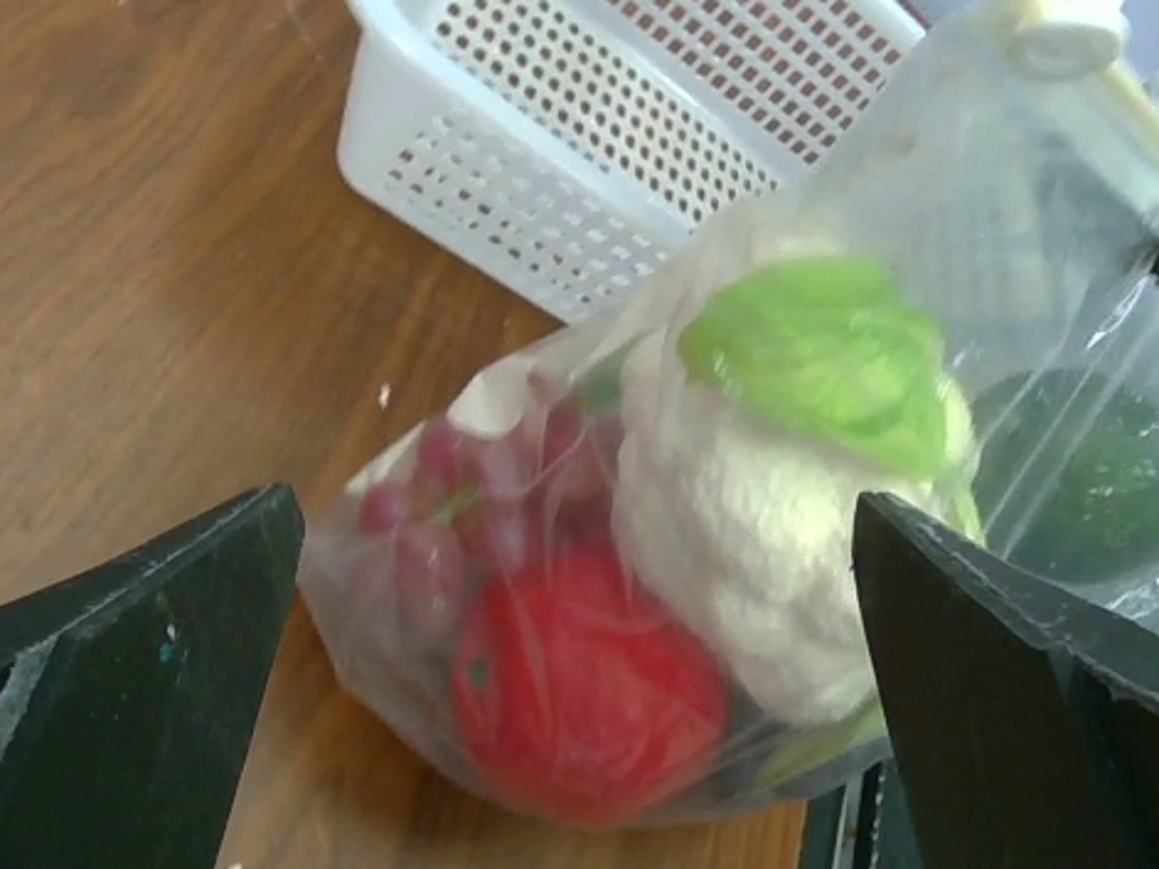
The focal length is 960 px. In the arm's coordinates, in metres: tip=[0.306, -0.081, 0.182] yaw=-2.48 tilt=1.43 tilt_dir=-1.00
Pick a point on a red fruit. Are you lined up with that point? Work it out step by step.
Red fruit: pixel (591, 702)
Where the gripper would land if lowered vertically: (245, 717)
Error right in the image ≈ 0.048 m
Error up in the image ≈ -0.008 m
Image right, in the arm's axes = (cos(yaw), sin(yaw)) = (cos(-2.48), sin(-2.48)) = (-0.789, -0.614)
Image up, in the arm's axes = (-sin(yaw), cos(yaw)) = (0.614, -0.789)
Move = error right × image right + error up × image up = 0.048 × (-0.789, -0.614) + (-0.008) × (0.614, -0.789) = (-0.043, -0.023) m
Target = tip + move = (0.306, -0.081) + (-0.043, -0.023) = (0.263, -0.104) m
Distance to move = √((-0.043)² + (-0.023)²) = 0.049 m
Lined up (within 0.02 m)? 0.049 ≥ 0.02, so no
